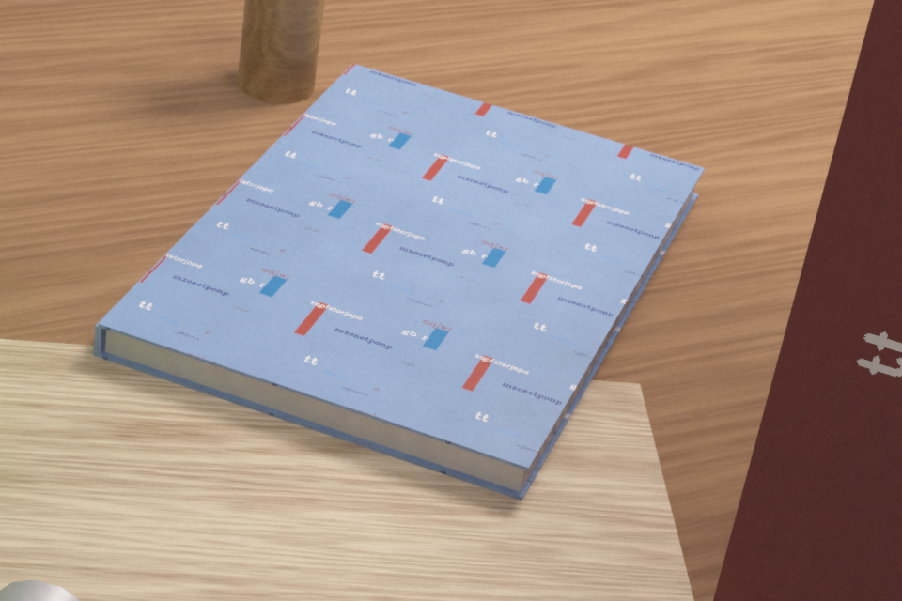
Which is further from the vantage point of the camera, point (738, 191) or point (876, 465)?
point (738, 191)

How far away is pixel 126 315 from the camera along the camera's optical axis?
1.989ft

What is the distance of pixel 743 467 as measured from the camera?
0.607 meters

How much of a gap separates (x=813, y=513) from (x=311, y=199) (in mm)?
236

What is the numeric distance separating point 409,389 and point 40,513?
10.7cm

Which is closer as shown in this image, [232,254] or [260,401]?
[260,401]

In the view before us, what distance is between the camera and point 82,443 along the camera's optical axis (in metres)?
0.574

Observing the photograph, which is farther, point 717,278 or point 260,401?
point 717,278

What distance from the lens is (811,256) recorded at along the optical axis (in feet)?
1.496

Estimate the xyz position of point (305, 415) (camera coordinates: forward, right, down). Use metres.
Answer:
(0.594, -0.039, 0.031)

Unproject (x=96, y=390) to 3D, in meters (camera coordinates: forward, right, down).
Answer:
(0.594, -0.096, 0.024)

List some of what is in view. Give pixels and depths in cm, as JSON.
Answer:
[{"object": "book", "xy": [412, 277], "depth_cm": 64.3}]

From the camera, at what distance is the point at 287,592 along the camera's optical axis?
537 millimetres

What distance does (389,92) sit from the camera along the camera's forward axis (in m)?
0.737

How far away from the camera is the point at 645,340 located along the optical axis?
0.653 metres

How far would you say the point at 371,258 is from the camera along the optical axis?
0.649 m

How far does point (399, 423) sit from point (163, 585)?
8.3 cm

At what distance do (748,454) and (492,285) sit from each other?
0.092 metres
